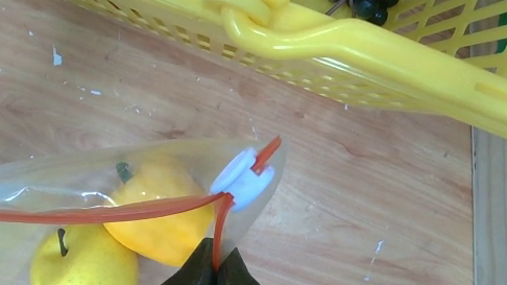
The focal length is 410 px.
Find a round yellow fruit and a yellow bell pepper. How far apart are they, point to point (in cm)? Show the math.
Round yellow fruit: at (85, 276), depth ≈ 28.8 cm
Yellow bell pepper: at (168, 239), depth ≈ 28.0 cm
Offset in the image plane ≈ 6.7 cm
Depth offset = 28.8 - 28.0 = 0.8 cm
Total distance = √(offset in the image plane² + depth offset²) = √(6.7² + 0.8²) = 6.7 cm
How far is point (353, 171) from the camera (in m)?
0.370
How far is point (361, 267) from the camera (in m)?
0.383
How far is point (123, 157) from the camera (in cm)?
32.7
